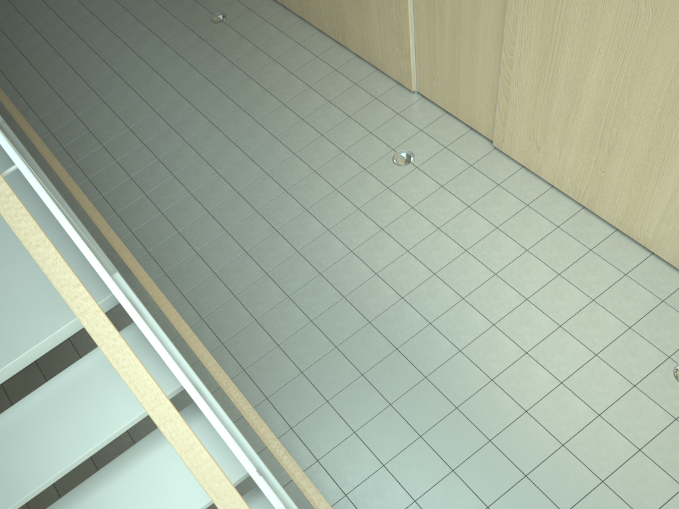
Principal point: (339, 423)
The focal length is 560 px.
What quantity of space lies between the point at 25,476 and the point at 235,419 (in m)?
1.75

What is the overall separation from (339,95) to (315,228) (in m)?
1.65

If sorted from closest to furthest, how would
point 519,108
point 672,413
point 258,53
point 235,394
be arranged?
1. point 235,394
2. point 672,413
3. point 519,108
4. point 258,53

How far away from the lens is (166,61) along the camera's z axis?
6112 millimetres

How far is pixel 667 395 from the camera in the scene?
12.0 feet

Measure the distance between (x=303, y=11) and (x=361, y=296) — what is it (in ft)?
12.2

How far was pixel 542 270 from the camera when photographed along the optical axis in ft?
13.8

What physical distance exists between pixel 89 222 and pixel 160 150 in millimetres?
1015

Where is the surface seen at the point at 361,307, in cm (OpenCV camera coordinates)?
(17, -89, 434)

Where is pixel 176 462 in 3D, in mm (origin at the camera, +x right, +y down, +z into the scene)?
(-754, 184, 2598)

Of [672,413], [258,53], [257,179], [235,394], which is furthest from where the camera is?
[258,53]

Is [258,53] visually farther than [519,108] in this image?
Yes

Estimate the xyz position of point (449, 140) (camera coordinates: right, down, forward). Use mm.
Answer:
(966, -2477, 4931)

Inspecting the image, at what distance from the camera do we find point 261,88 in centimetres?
566

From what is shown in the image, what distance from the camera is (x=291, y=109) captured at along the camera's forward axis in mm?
5446

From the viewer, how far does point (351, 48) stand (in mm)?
5617

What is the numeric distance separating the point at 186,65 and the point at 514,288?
14.7 feet

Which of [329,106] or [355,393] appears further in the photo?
[329,106]

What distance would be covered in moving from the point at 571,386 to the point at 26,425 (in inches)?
128

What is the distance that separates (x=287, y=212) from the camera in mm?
4888

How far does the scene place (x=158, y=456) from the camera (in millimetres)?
2628

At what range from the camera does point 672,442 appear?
3.53 metres

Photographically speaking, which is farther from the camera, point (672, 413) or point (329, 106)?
point (329, 106)
